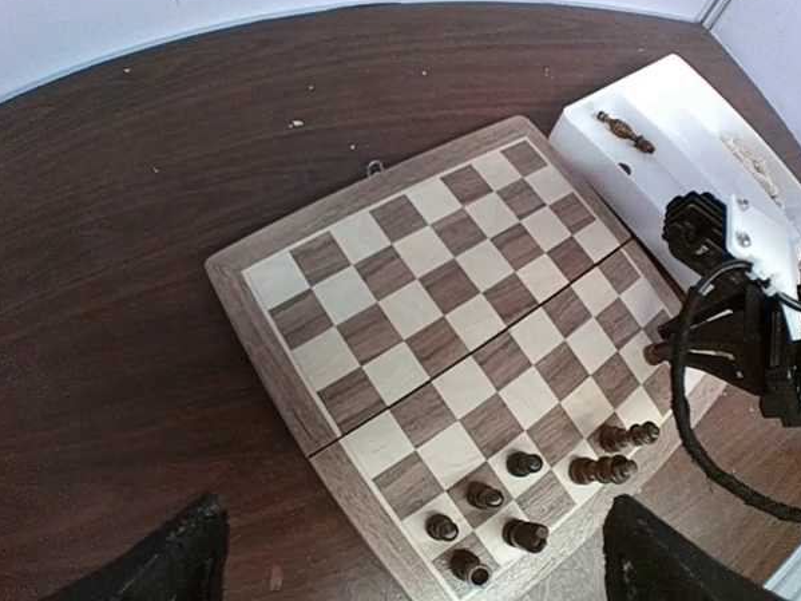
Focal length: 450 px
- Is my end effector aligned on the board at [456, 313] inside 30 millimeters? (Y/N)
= N
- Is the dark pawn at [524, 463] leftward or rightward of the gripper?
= right
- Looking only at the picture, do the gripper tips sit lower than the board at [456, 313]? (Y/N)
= Y
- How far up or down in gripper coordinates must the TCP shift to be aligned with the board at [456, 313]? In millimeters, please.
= down: 43
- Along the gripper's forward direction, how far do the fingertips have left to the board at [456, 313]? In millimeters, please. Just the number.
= 192
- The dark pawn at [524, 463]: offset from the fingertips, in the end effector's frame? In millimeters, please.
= right: 59, down: 94 and forward: 110
